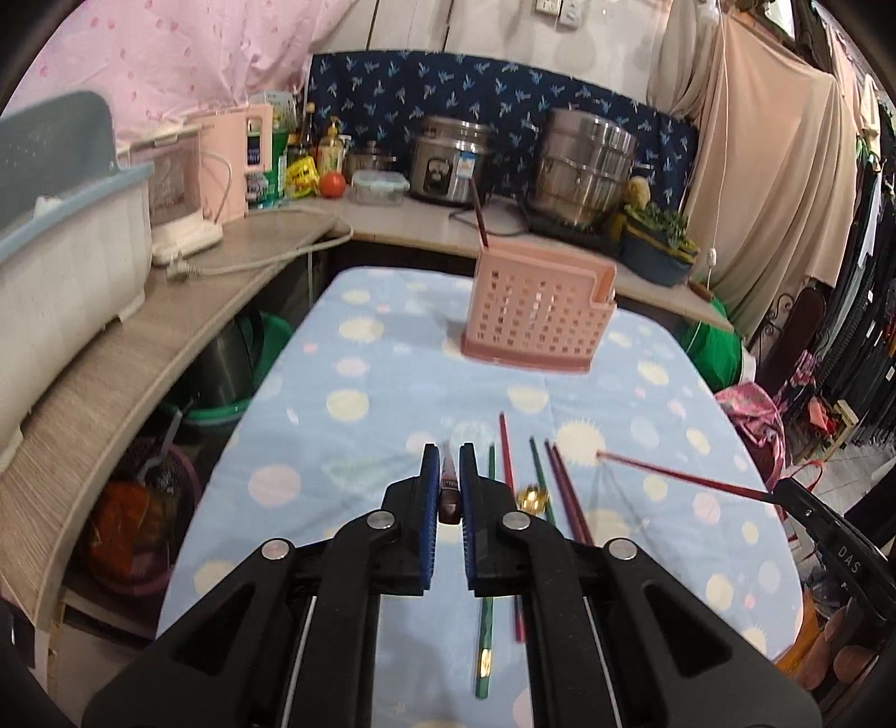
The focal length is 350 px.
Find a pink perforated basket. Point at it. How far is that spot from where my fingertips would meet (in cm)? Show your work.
Where the fingertips would meet: at (448, 453), depth ~ 13.1 cm
Pink perforated basket: at (542, 307), depth ~ 39.4 cm
Forward = object depth - fingertip depth = 39.4 - 13.1 = 26.3 cm
Right of the fingertips ~ 11.1 cm
Down from the fingertips ~ -10.1 cm
Straight-line distance = sqrt(forward**2 + right**2 + down**2) = sqrt(26.3**2 + 11.1**2 + (-10.1)**2) = 30.3 cm
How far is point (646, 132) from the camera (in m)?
0.89
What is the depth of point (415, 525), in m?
0.07
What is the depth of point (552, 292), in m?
0.38
